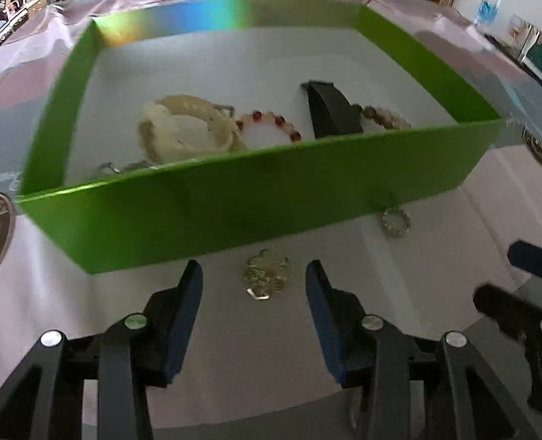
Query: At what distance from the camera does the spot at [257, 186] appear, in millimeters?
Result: 116 millimeters
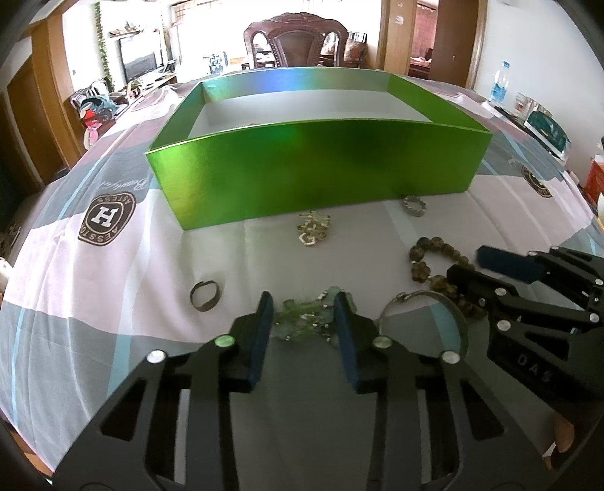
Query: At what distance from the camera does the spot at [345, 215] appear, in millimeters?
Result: 176 millimeters
